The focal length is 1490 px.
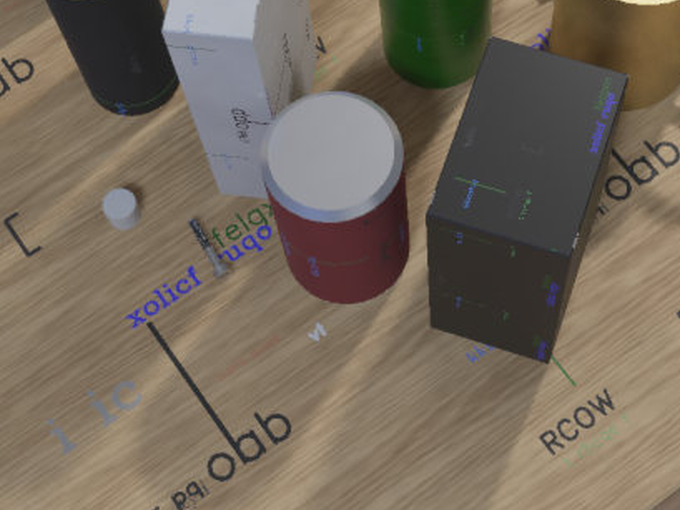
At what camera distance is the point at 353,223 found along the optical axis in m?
0.678

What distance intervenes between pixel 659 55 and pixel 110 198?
297mm

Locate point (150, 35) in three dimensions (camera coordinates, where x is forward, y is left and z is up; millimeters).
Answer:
(766, 97, 112)

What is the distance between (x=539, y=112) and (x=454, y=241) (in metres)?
0.067

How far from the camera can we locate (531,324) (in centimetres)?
71.5

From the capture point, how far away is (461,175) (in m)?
0.637

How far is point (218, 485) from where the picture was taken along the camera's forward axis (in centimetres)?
75.3

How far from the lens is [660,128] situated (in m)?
0.807

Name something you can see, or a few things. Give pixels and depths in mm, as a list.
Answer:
- box (240, 15): 645 mm
- can (338, 195): 673 mm

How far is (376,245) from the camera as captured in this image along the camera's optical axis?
71.4 cm

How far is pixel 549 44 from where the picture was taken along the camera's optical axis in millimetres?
826

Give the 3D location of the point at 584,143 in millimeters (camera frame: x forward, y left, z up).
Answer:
(639, -105, 48)

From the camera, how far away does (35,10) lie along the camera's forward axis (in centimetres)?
86.0
